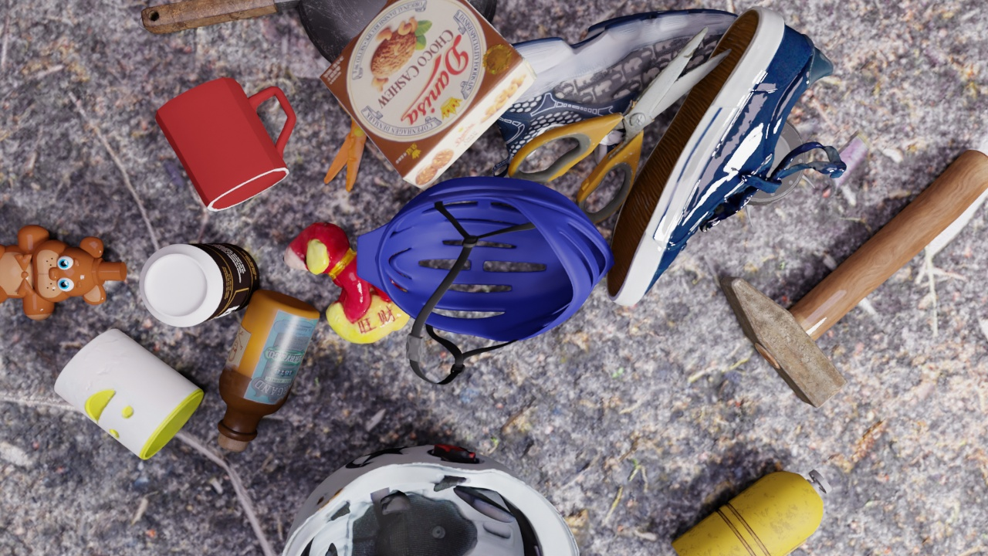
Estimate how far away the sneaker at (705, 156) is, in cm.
65.9
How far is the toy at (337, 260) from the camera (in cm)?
70.3
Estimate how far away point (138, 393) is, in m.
0.651
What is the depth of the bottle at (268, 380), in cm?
70.0
